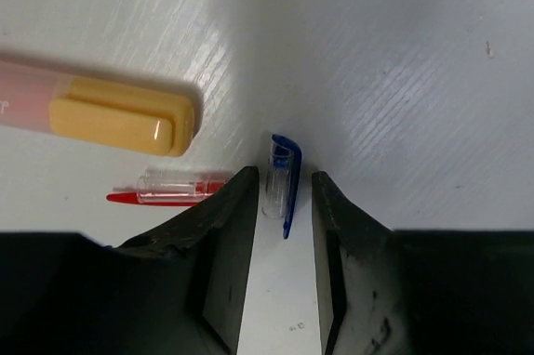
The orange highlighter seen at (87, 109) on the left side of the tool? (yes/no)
yes
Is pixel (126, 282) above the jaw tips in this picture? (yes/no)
no
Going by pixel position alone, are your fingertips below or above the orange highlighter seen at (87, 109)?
below
